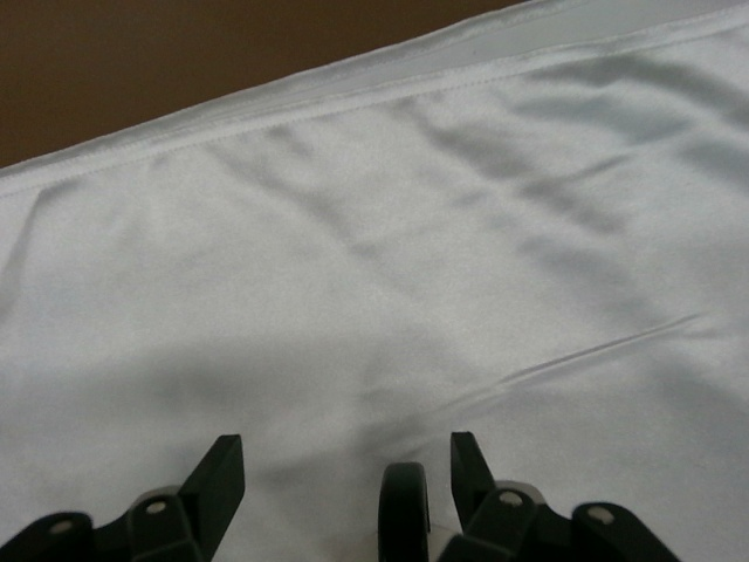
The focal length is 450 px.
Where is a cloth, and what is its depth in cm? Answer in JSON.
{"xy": [493, 248], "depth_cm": 21.4}
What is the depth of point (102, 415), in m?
0.228
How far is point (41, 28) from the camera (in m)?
0.247
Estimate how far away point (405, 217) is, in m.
0.219
